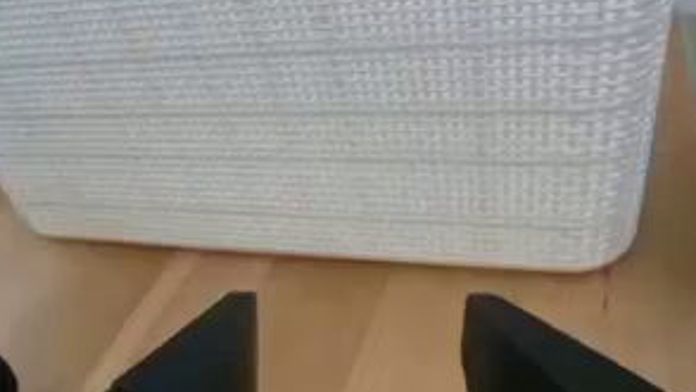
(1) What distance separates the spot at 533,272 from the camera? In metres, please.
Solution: Its depth is about 0.256m.
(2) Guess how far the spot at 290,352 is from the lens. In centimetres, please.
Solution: I'd say 24.7cm.
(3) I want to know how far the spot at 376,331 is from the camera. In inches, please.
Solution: The spot at 376,331 sits about 9.7in away.
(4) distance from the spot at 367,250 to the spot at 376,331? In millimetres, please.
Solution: It's about 34mm.
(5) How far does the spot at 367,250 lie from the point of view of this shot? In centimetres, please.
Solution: Depth: 27.1cm.
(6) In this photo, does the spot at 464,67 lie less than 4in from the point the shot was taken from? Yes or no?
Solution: no
